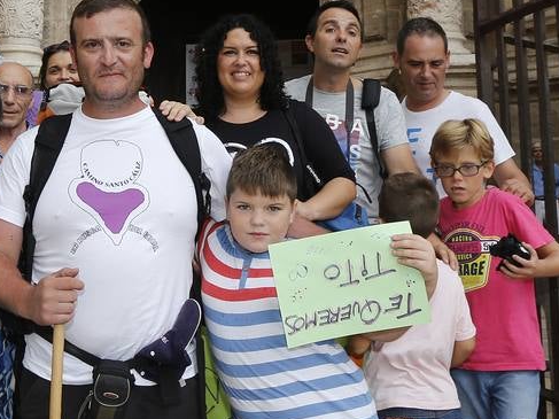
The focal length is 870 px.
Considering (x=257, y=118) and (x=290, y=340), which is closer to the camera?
(x=290, y=340)

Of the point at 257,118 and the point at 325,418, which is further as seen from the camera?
the point at 257,118

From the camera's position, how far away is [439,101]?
3.41 meters

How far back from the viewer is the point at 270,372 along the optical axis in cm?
220

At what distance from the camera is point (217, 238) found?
2.30 m

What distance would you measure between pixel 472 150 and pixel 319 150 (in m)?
0.54

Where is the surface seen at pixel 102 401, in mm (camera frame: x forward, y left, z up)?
(2025, 407, -432)

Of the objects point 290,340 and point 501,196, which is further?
point 501,196

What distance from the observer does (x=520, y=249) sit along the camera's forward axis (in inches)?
113

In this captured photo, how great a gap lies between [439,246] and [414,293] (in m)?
0.45

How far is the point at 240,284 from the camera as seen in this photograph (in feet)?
7.27

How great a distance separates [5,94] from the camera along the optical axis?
339cm

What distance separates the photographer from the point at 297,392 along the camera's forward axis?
2.20 meters

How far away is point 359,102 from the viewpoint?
3269mm

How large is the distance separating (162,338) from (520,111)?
207 cm

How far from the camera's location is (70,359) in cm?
212

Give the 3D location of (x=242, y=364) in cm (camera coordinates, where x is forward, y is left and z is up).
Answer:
(222, 10, -37)

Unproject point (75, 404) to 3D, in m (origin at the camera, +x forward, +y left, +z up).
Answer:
(2.12, 0.49, -0.46)

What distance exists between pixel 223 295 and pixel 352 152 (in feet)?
3.76

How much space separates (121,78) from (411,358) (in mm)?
1148

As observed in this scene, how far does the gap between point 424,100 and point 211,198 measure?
1372 mm
